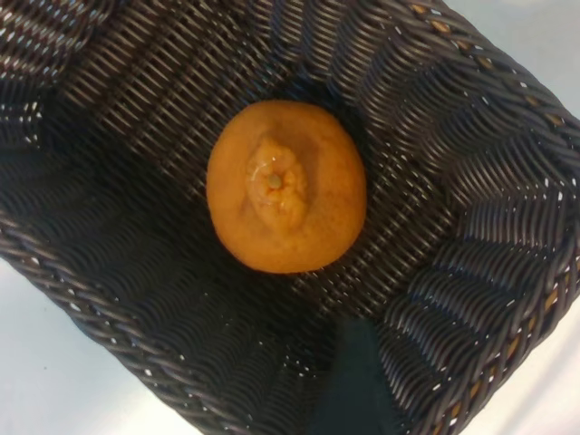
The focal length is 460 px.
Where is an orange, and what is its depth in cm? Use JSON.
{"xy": [286, 183], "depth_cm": 24.1}
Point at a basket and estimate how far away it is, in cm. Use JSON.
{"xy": [121, 92], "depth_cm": 31.9}
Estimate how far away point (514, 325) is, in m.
0.220
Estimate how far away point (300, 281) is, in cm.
31.8
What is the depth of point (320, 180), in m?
0.258
